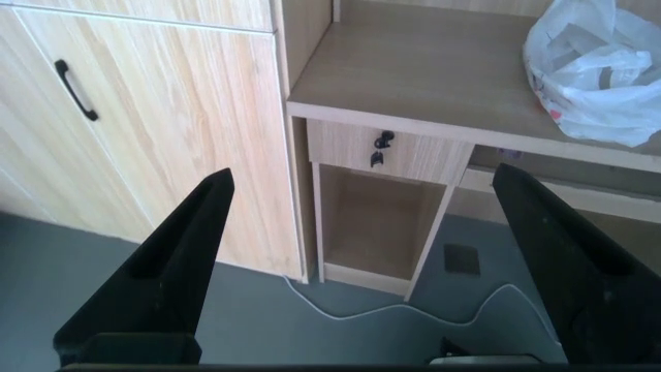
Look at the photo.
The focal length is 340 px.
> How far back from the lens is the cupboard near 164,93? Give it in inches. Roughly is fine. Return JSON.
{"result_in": 24}
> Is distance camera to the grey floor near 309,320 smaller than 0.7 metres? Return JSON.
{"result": false}
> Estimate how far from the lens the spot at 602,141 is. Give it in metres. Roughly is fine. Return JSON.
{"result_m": 0.51}
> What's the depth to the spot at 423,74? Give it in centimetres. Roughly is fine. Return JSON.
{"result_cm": 62}
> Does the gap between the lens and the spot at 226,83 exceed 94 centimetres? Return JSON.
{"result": false}
